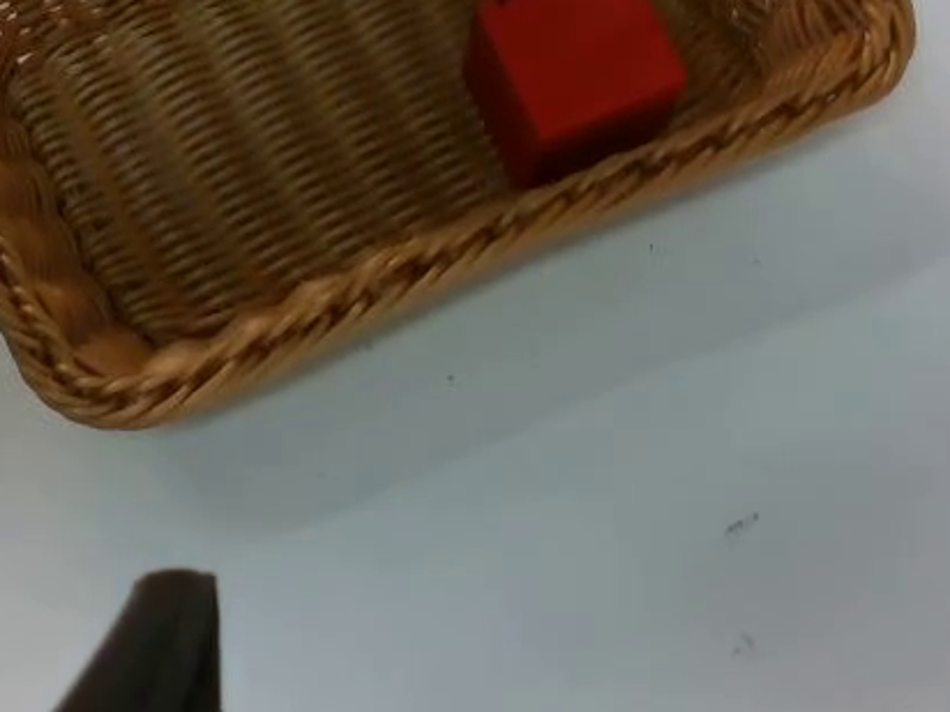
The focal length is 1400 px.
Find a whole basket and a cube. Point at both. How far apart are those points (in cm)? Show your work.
Whole basket: pixel (123, 362), depth ~ 42.7 cm
Cube: pixel (575, 58), depth ~ 43.1 cm
Difference across the image ~ 16.7 cm
Depth difference = 43.1 - 42.7 = 0.4 cm
Total distance = sqrt(difference across the image**2 + depth difference**2) = sqrt(16.7**2 + 0.4**2) = 16.7 cm
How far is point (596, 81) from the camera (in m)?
0.428
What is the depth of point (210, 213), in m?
0.472
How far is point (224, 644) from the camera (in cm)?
42.7
